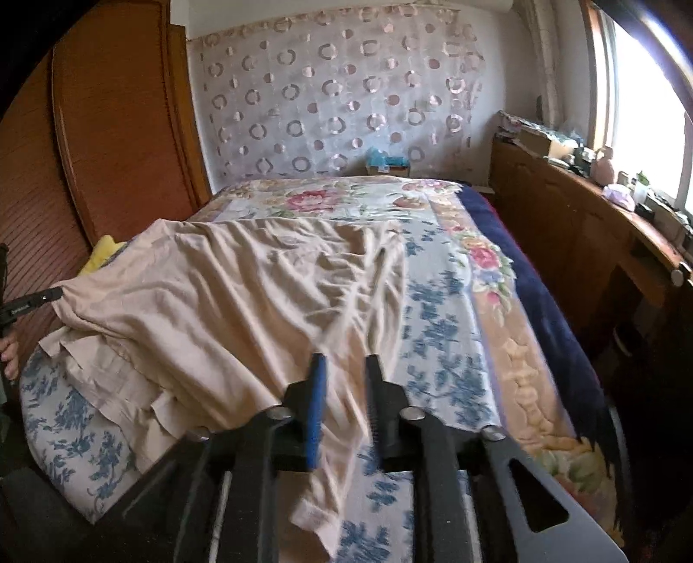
What's the camera's distance to the blue box @ (388, 163)? [inches] -> The camera is 69.3 in from the blue box @ (388, 163).
Could you figure out which of the spot at pixel (424, 98) and the dark blue blanket @ (533, 295) is farther away? -> Farther: the spot at pixel (424, 98)
is the spot at pixel (243, 209) nearer to camera compared to the spot at pixel (167, 252) -> No.
Given the spot at pixel (327, 492) and the spot at pixel (197, 262), return the one closer to the camera. -> The spot at pixel (327, 492) is closer to the camera.
Please determine how far apart the blue box @ (388, 163) and the dark blue blanket @ (533, 295) are. [inches] -> My estimate is 59.4 in.
